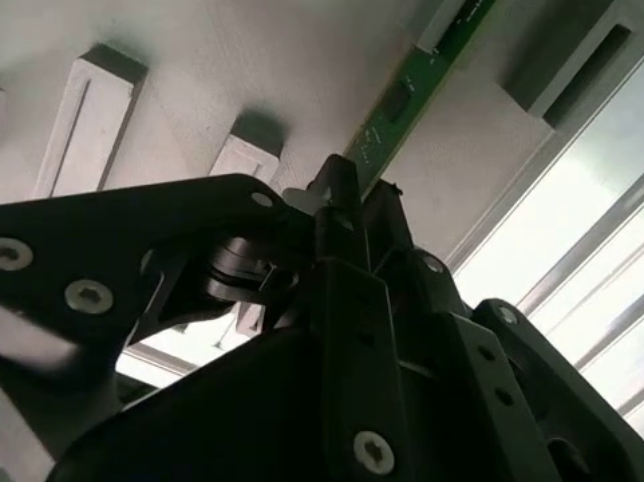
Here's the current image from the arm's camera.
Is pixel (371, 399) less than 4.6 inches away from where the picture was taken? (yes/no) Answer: Yes
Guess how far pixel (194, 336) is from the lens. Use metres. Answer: The depth is 0.23 metres.
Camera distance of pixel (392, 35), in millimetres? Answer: Roughly 153 millimetres.
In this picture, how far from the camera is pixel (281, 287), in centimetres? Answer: Its depth is about 12 centimetres.
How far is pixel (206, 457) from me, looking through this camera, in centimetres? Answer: Approximately 6 centimetres.
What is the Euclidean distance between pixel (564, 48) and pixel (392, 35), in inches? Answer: I'd say 2 inches.
